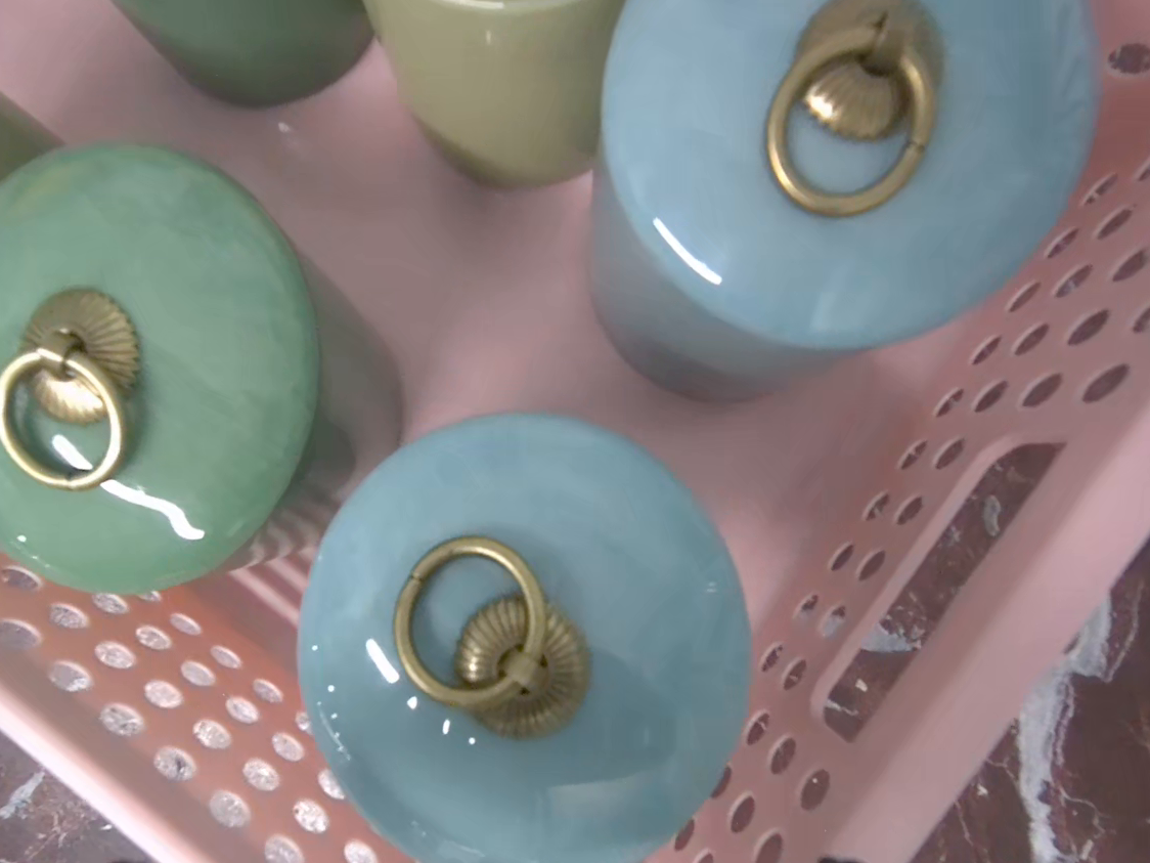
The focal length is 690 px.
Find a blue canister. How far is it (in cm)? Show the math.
Location: (526, 612)
Opposite edges: (300, 653), (749, 653)
Span in pixels = 749 − 300 = 449 px
Actual span ≈ 7.7 cm
Distance from the camera = focal length × actual span ÷ span in pixels = 690 × 7.7 ÷ 449 = 11.8 cm
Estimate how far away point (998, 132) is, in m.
0.108
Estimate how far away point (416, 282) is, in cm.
20.9
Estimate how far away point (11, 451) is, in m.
0.119
